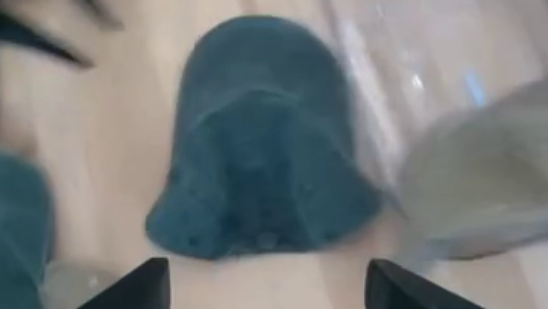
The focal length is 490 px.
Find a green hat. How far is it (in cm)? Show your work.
Pixel: (270, 192)
Endpoints: (245, 16), (266, 251)
Size in the image = sqrt((266 - 245)**2 + (251 - 16)**2) = 236 px
Actual size ~ 20.2 cm
Depth = focal length * actual size / size in the image = 490 * 20.2 / 236 = 41.9 cm
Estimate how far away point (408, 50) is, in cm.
41.9
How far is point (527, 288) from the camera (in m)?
0.359
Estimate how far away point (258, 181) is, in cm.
40.5
